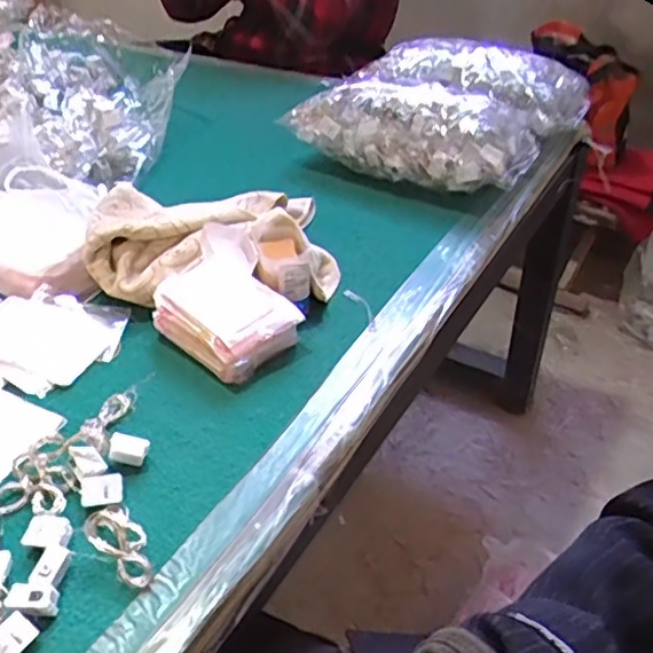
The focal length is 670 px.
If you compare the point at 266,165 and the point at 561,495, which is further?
the point at 561,495

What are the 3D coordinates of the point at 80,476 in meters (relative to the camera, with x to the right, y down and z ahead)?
(-0.176, 0.107, 0.479)

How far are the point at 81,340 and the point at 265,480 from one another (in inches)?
8.95

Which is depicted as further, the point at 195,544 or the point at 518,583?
the point at 518,583

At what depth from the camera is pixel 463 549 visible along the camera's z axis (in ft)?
3.551

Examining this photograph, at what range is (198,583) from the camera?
0.424 m

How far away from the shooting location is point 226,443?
516mm

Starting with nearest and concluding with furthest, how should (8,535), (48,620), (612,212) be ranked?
(48,620) → (8,535) → (612,212)

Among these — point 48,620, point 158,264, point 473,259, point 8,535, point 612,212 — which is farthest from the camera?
point 612,212

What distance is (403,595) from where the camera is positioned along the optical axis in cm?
105.3

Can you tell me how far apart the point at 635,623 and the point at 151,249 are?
521mm

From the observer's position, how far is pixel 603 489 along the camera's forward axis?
117.1cm

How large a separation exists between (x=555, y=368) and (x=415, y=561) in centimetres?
56.3

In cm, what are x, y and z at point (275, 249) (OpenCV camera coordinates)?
(-4.8, -7.2, 62.5)

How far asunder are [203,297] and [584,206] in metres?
1.059

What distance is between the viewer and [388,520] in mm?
1127

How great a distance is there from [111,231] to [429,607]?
0.755m

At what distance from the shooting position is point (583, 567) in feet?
0.980

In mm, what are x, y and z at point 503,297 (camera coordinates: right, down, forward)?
(446, -74, 1685)

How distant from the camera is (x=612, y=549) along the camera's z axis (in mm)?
298

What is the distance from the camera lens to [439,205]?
790mm

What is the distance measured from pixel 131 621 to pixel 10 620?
0.222ft
